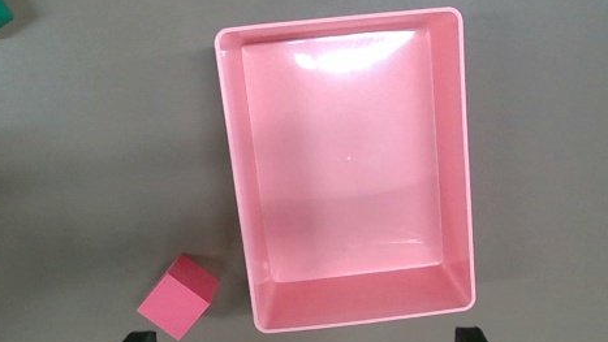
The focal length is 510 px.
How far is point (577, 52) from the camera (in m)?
0.59
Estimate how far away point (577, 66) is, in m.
0.60
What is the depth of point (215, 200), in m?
0.61
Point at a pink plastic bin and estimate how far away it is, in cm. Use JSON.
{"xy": [468, 230], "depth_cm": 54.1}
